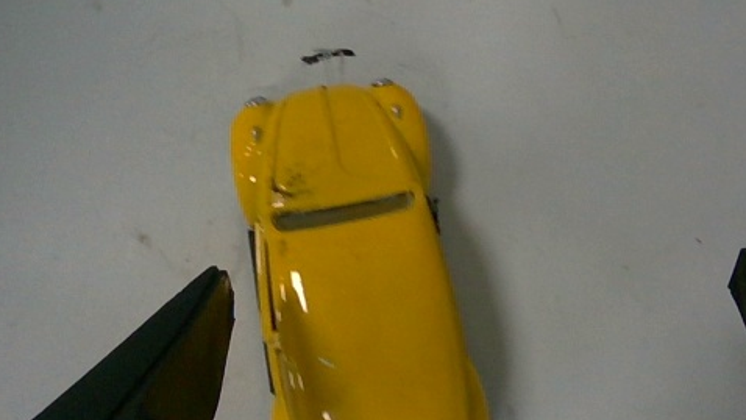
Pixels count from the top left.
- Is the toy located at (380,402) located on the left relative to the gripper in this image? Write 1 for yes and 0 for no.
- 1
